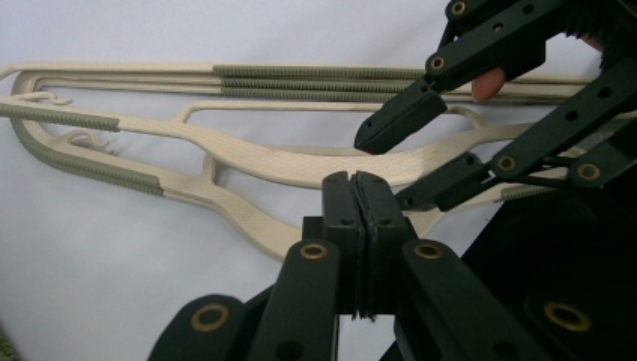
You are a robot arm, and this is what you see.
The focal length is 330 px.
**What's nearer the camera in this picture, pixel (353, 346) or pixel (418, 191)?**
Pixel (418, 191).

**Checking: how far is pixel (418, 191) from pixel (362, 196) in centimeters? Round it.**
3cm.

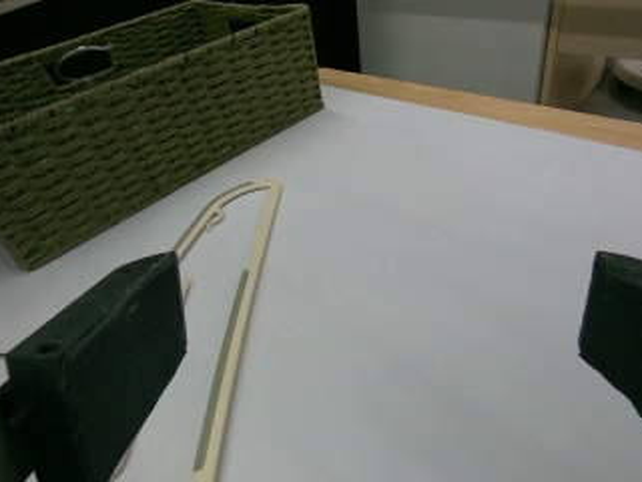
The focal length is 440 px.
**What's nearer the camera in this picture, pixel (376, 348) or pixel (315, 101)?**
Pixel (376, 348).

**Checking: how far is pixel (191, 254) from pixel (404, 372) in centimeters? Round it.**
21cm.

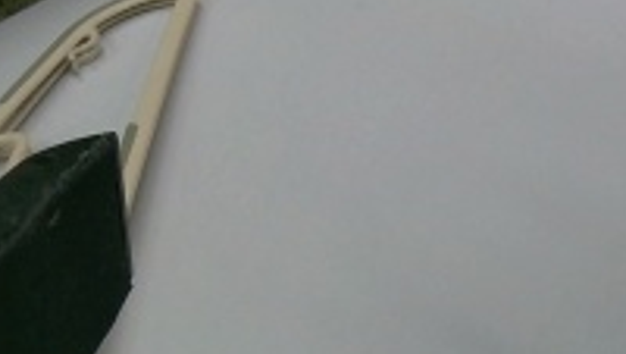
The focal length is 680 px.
**What's nearer the camera in this picture, pixel (339, 245) or pixel (186, 101)?**
Pixel (339, 245).

**Checking: how far is pixel (605, 258) from pixel (461, 239) in centimeters? Round it.**
5cm.

